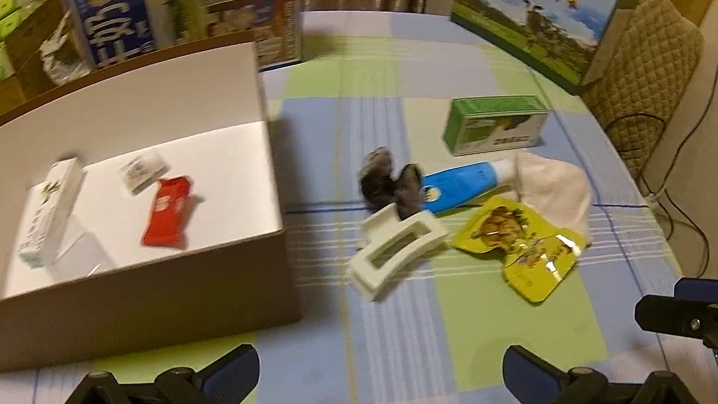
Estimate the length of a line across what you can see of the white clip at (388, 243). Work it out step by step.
True size ~ 4.7 cm
Endpoints: (367, 218), (406, 264)
Apparent size = sqrt((406 - 367)**2 + (264 - 218)**2) = 60 px
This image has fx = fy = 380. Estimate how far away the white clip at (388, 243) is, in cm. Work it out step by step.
Distance = focal length * true size / apparent size = 380 * 4.7 / 60 = 29.8 cm
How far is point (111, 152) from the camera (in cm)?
33.7
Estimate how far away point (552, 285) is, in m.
0.31
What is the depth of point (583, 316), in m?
0.30
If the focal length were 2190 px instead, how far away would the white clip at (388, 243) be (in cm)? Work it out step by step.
Distance = focal length * true size / apparent size = 2190 * 4.7 / 60 = 171.6 cm
